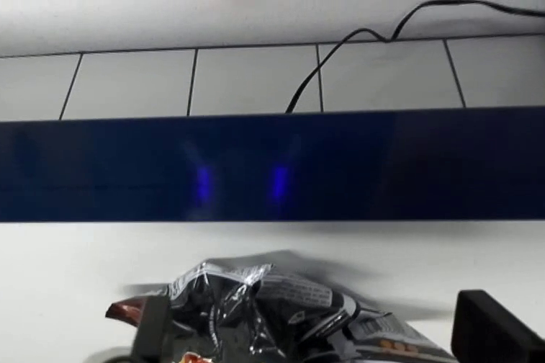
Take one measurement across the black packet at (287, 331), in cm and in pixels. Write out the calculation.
Real size ≈ 16.7 cm
Edges: (106, 314), (436, 346)
Size in pixels = sqrt((436 - 106)^2 + (346 - 314)^2) = 332 px
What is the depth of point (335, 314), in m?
0.24
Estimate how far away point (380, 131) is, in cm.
26.3
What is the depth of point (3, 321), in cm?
33.7
